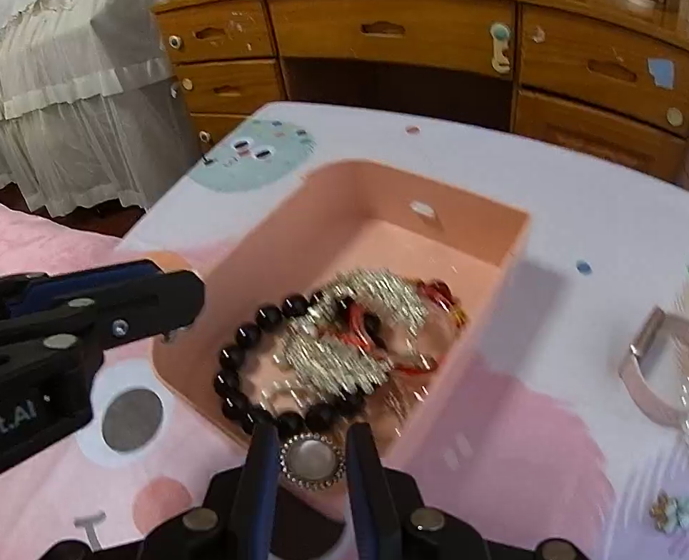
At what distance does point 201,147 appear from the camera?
1.163 m

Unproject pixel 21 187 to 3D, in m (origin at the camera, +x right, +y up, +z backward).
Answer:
(-1.419, 0.453, -1.527)

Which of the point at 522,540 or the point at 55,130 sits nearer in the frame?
the point at 522,540

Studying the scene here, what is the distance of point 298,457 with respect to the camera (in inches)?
4.70

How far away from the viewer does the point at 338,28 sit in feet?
2.446

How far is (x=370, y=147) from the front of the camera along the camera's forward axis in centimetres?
36.1

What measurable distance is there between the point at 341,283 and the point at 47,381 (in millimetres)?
173

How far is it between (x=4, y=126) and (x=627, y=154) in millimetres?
2012

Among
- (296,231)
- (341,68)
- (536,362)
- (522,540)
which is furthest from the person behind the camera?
(341,68)

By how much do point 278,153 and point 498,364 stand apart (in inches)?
10.21

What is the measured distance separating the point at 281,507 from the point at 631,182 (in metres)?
0.353

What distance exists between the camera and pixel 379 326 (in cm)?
21.5

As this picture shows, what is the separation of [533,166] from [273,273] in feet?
0.747

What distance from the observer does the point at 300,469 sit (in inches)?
4.61

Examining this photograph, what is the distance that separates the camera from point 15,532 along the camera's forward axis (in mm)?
165

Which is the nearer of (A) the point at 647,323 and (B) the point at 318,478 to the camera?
(B) the point at 318,478

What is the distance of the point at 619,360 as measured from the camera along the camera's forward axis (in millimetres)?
205

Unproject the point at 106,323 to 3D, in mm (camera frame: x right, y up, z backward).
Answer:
(-62, -10, -102)

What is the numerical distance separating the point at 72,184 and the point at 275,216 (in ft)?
4.943

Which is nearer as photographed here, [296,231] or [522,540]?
[522,540]

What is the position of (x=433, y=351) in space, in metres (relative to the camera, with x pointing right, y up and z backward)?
(0.042, -0.033, -0.201)

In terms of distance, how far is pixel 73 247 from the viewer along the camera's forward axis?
532mm

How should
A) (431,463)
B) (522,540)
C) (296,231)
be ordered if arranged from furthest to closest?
(296,231), (431,463), (522,540)
